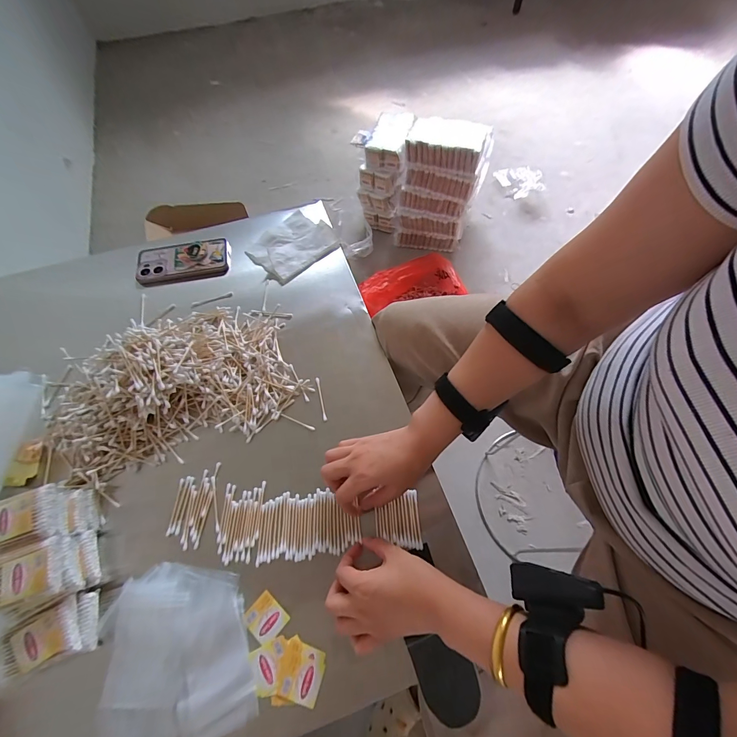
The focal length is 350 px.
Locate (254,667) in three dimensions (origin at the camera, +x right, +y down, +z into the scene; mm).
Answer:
(-124, 327, 387)

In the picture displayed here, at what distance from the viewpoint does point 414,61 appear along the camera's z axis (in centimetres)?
158.0

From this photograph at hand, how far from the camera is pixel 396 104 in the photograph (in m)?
1.656

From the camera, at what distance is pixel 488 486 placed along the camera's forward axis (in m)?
0.908

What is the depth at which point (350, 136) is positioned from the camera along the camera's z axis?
1.511m

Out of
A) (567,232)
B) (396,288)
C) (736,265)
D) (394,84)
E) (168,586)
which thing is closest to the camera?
(736,265)

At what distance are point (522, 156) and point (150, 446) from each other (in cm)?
173.1

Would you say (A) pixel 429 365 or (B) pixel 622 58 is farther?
(B) pixel 622 58

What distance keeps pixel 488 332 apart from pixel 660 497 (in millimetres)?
201

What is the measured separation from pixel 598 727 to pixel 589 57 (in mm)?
2440

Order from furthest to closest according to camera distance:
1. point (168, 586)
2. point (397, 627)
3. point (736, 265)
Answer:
point (168, 586)
point (397, 627)
point (736, 265)

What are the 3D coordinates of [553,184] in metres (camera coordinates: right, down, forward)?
(0.719, -0.717, 1.377)

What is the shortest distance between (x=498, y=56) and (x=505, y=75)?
10.6cm

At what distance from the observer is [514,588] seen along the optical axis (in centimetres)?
31.8

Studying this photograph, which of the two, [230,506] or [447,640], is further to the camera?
[230,506]

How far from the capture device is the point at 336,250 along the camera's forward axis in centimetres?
66.4

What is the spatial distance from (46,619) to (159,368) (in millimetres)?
289

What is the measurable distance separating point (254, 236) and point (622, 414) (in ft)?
2.154

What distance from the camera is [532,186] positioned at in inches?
51.71

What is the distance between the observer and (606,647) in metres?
0.267

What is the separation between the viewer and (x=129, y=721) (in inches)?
14.36

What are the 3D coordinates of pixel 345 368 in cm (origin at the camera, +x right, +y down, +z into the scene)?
(-3.6, 0.0, 56.9)
